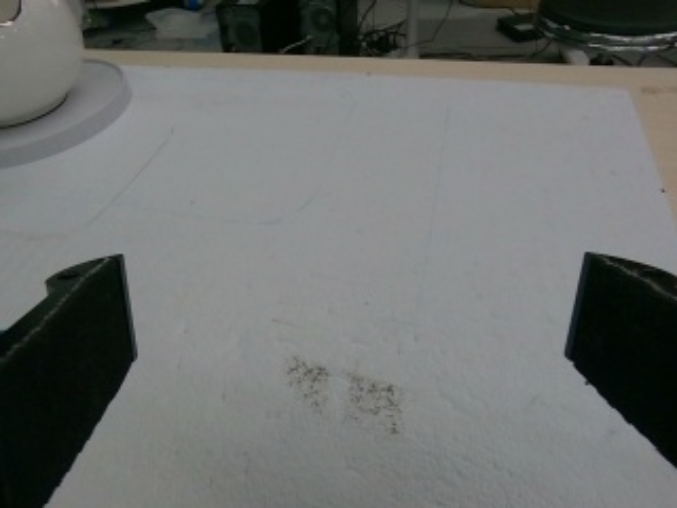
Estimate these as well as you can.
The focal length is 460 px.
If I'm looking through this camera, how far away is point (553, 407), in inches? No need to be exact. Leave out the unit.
7

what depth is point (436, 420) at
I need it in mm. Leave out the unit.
185

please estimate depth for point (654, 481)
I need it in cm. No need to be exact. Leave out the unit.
17

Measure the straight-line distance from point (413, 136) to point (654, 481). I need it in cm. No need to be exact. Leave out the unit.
23

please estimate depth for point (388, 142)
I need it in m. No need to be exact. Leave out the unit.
0.32

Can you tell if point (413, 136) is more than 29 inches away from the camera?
No.

